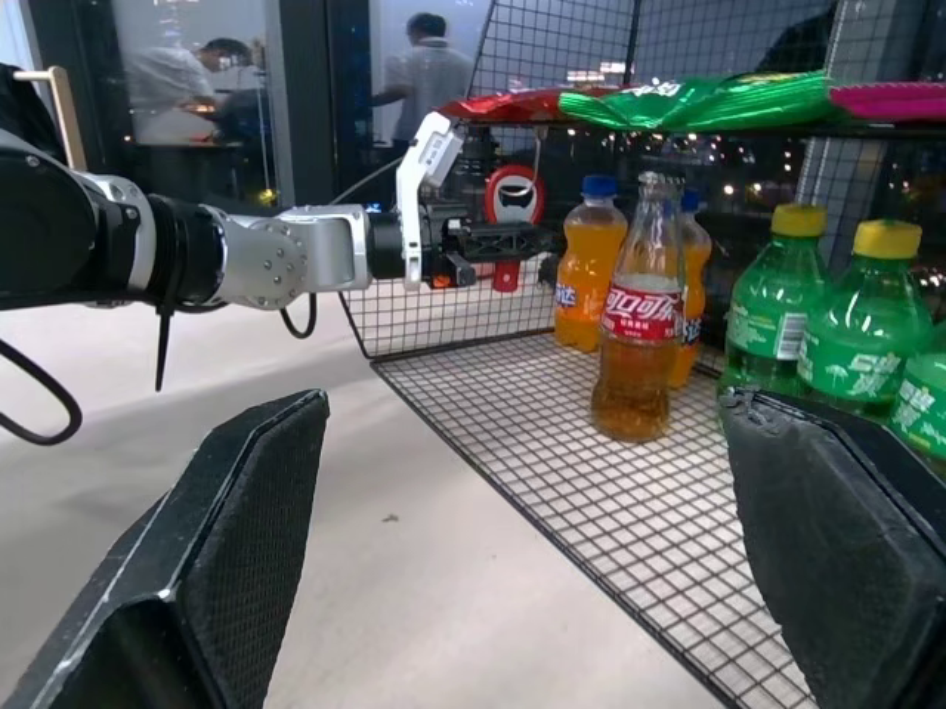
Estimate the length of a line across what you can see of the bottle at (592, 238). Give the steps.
Real span ≈ 15.4 cm
Edge pixels: (565, 345), (609, 176)
Span in the image = √((609 − 565)² + (345 − 176)²) = 175 px
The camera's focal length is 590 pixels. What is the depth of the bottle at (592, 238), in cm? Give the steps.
Depth = focal length × real span / span in the image = 590 × 15.4 / 175 = 51.9 cm
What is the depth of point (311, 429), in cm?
9.4
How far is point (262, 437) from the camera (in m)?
0.08
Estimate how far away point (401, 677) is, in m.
0.23
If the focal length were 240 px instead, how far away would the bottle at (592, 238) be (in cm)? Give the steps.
Depth = focal length × real span / span in the image = 240 × 15.4 / 175 = 21.1 cm
